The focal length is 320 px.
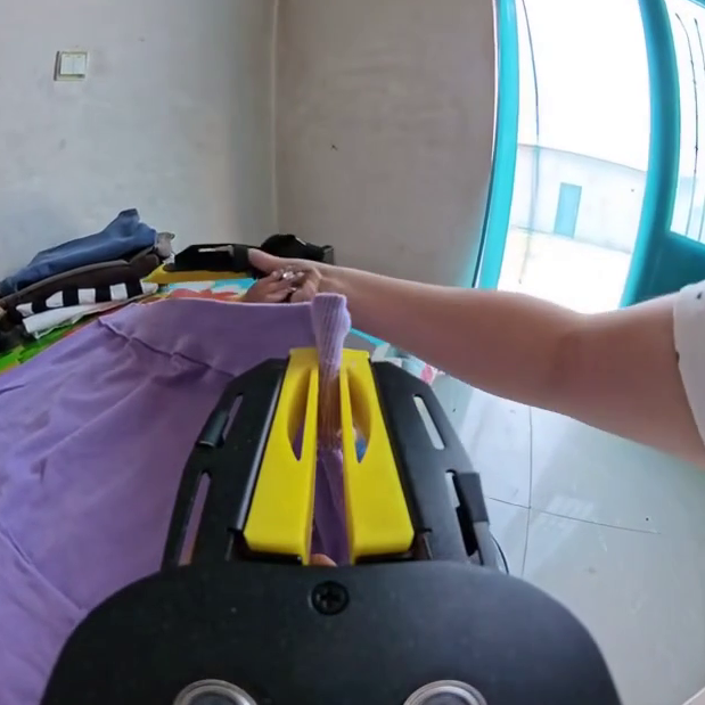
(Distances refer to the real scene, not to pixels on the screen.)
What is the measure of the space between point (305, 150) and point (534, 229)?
4.616 ft

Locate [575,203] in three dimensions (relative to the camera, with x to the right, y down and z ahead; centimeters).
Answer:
(124.1, -80.8, 141.3)

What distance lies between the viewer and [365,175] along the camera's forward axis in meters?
1.605

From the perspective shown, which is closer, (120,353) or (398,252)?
(120,353)

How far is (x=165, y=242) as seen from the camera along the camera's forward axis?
809 mm

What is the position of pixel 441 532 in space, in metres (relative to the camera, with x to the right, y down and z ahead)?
(0.020, 0.039, 0.062)

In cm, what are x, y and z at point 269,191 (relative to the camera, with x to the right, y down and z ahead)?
(-51.5, -100.8, 182.0)

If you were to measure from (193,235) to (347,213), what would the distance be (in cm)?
86.6

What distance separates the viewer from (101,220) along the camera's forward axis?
97.1 centimetres

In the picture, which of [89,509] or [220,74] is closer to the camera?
[89,509]

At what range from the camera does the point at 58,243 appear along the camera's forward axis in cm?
83.6

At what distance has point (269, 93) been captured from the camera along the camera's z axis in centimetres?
151.9

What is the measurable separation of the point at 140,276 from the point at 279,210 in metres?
1.411

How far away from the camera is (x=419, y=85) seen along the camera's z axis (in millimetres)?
1266

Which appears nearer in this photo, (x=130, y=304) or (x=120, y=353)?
(x=120, y=353)

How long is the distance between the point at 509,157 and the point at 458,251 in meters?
0.549

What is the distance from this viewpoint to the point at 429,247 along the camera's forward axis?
5.341 ft

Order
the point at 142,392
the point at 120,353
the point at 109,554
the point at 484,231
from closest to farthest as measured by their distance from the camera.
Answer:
the point at 109,554
the point at 142,392
the point at 120,353
the point at 484,231

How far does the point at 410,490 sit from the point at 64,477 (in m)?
0.407

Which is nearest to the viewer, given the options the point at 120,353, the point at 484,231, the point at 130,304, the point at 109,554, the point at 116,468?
the point at 109,554

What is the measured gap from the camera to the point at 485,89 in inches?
45.49

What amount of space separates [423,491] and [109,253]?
946 mm

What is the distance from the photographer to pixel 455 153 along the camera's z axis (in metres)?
1.355
